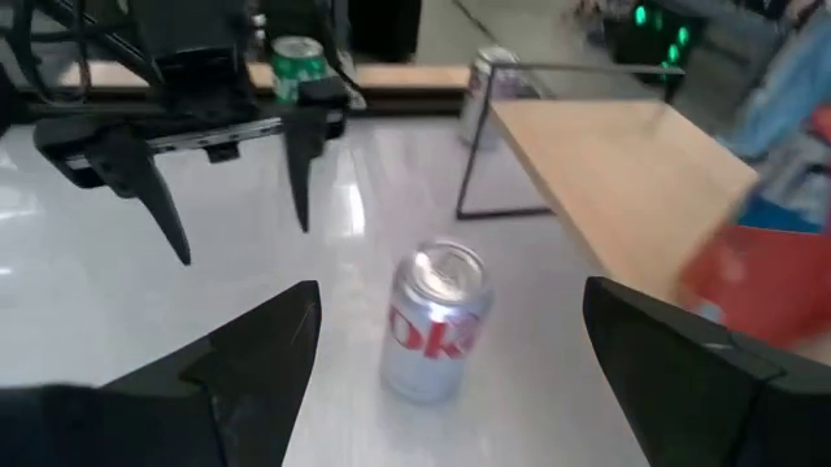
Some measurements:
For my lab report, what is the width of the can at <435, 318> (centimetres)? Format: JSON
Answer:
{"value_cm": 6.1}
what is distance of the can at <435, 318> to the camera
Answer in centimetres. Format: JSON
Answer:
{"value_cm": 25.2}
